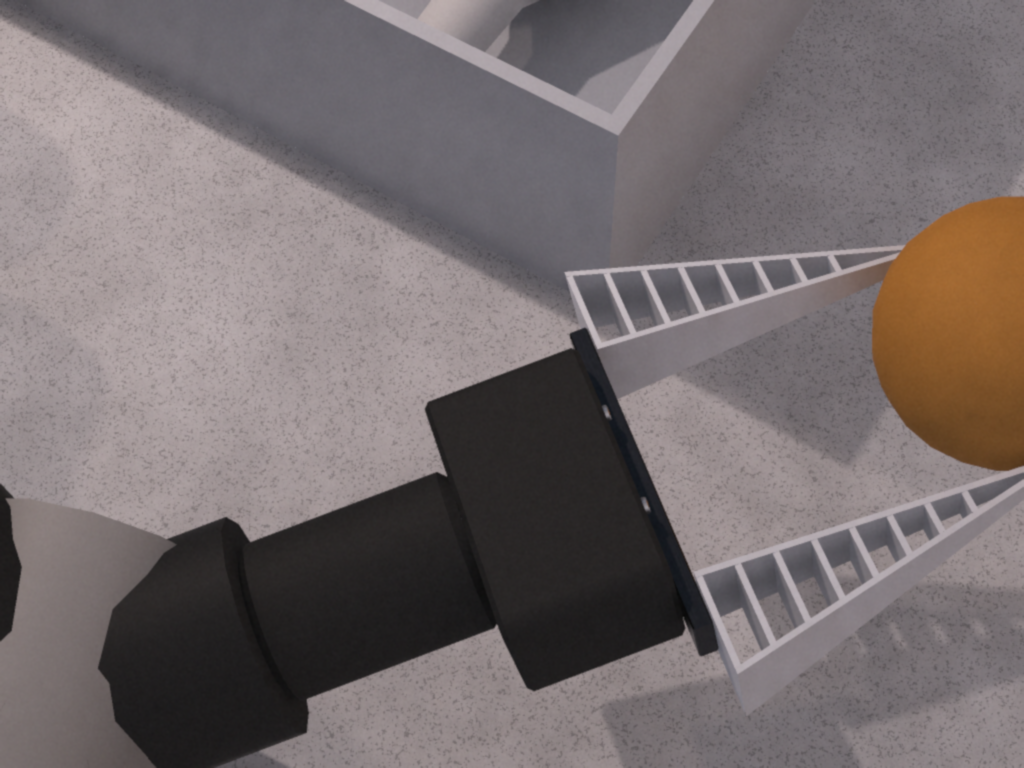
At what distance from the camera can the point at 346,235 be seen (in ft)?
2.132

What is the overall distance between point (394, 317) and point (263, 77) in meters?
0.109

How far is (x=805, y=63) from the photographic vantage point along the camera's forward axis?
68.4cm

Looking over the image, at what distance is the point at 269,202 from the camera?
0.658 meters

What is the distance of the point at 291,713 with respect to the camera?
46.3 centimetres

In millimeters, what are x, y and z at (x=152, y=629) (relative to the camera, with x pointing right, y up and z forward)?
(-101, -69, 444)

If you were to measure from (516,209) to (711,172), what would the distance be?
0.100m

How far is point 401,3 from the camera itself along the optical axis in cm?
69.9

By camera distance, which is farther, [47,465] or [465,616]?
[47,465]

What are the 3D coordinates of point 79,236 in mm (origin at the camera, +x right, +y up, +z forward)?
(-178, 61, 652)

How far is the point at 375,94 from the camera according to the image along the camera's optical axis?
23.36 inches

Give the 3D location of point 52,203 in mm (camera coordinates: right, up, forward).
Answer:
(-191, 75, 659)

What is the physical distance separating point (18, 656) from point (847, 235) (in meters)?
0.369

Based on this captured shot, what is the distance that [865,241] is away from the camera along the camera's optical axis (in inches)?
25.34

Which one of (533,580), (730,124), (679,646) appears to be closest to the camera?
(533,580)

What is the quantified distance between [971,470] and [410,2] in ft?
1.026

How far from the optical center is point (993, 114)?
67.0 cm

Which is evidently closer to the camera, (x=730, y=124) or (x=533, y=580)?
(x=533, y=580)

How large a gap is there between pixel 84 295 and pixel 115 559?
0.701 feet

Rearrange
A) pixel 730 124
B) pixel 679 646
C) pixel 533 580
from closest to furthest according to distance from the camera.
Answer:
pixel 533 580, pixel 679 646, pixel 730 124

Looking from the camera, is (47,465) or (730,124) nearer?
(47,465)

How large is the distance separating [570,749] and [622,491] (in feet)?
0.470

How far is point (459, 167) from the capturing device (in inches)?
23.74
